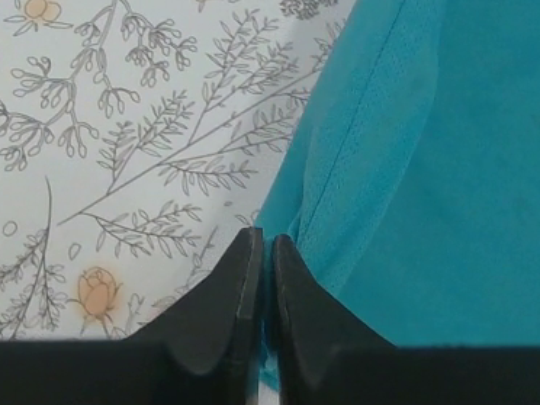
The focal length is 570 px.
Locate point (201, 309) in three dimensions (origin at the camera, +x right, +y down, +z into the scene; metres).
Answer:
(-0.011, 0.017, 0.093)

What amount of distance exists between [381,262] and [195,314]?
147mm

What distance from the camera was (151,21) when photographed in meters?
0.25

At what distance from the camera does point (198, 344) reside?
7.8cm

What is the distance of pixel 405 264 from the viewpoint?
0.23 metres

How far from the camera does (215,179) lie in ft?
0.79

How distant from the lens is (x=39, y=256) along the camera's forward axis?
9.47 inches

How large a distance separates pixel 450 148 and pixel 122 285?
14.6cm

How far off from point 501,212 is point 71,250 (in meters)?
0.18

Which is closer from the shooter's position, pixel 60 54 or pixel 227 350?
pixel 227 350

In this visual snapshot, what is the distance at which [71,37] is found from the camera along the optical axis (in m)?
0.26

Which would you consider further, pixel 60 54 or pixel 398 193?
pixel 60 54

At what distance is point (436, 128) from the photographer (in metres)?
0.23

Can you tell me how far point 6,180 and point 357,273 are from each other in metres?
0.15

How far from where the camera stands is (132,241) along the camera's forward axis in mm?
239

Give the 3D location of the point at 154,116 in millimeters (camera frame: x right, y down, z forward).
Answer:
(-50, -37, 247)

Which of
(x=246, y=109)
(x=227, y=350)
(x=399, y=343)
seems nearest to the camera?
(x=227, y=350)

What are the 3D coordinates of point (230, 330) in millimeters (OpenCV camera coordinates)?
(-6, 18, 84)

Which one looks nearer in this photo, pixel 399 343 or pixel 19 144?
pixel 399 343

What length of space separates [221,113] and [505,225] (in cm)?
12.6

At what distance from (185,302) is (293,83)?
16.6 centimetres

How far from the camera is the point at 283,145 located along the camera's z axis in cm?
24.1

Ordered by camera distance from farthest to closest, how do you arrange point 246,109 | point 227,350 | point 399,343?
point 246,109 > point 399,343 > point 227,350
